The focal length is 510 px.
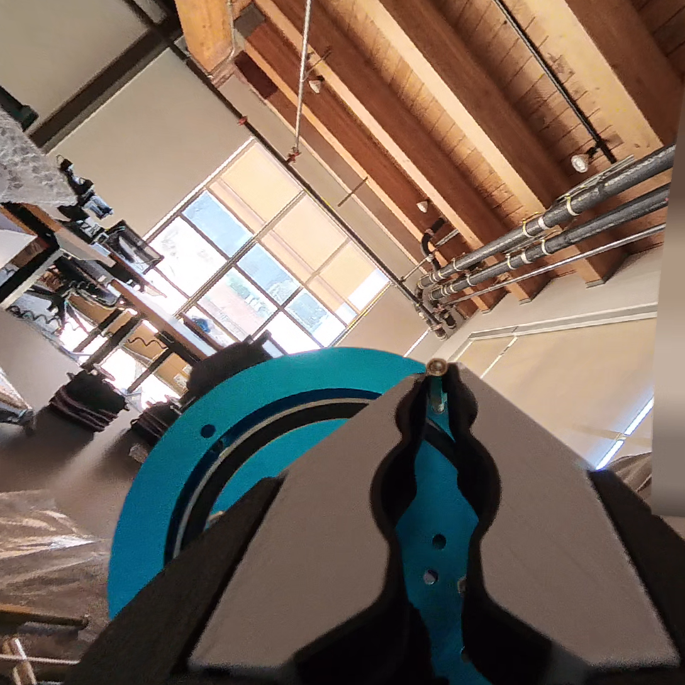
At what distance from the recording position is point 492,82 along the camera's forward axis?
384.3cm

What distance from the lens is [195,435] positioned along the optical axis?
0.559 ft

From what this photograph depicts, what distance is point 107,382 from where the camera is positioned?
0.483 m

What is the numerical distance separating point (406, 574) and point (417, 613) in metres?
0.012

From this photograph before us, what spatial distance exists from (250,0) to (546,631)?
668.4cm

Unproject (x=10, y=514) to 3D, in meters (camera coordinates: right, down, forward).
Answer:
(-0.166, 0.093, 0.289)

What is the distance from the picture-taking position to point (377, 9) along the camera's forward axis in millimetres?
3876

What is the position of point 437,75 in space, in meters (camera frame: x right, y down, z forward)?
(0.731, -1.806, 3.810)

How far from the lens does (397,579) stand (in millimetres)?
69

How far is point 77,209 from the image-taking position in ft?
9.161

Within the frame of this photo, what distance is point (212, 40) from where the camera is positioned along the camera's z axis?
585.1cm

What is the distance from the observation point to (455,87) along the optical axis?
12.434ft

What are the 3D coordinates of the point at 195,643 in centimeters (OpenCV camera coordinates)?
(-1.8, 3.9, 6.5)

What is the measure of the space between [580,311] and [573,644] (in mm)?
4212

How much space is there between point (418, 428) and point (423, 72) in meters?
4.304

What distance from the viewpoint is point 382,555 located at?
7.4cm
